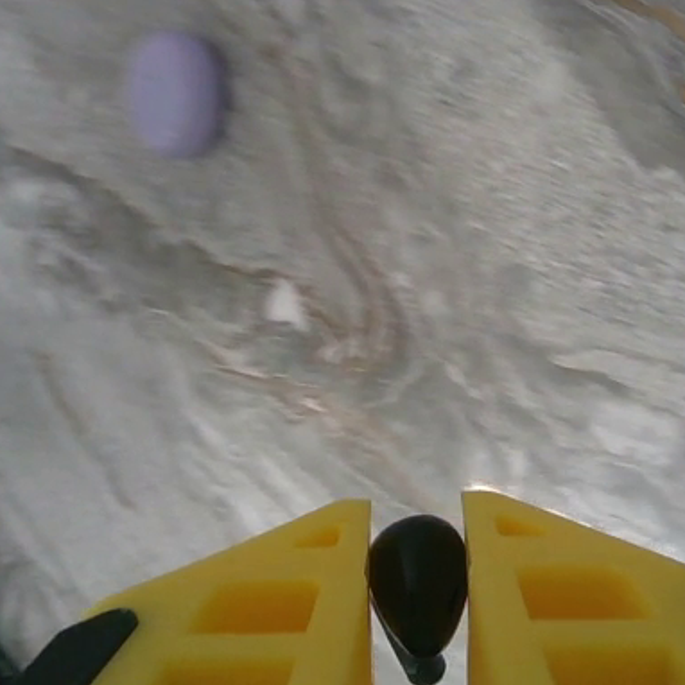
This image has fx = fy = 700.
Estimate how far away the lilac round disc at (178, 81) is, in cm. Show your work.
Real span: about 4.6 cm
Endpoints: (178, 33), (178, 156)
Span in pixels = 156 - 33 = 123 px
Distance = focal length * real span / span in pixels = 700 * 4.6 / 123 = 26.2 cm
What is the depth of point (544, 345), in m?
0.191
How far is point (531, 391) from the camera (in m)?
0.195
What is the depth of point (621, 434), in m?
0.179
